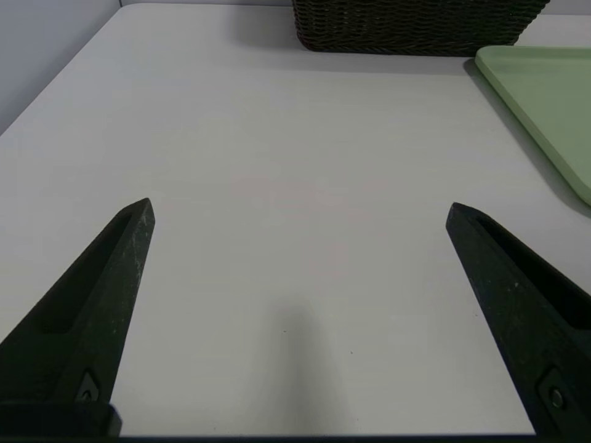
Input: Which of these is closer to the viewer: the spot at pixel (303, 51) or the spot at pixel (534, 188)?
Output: the spot at pixel (534, 188)
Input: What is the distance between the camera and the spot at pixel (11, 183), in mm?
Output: 260 mm
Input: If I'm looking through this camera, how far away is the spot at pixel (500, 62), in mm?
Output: 440 mm
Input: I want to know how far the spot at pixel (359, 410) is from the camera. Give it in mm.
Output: 169 mm
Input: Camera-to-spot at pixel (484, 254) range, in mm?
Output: 106 mm
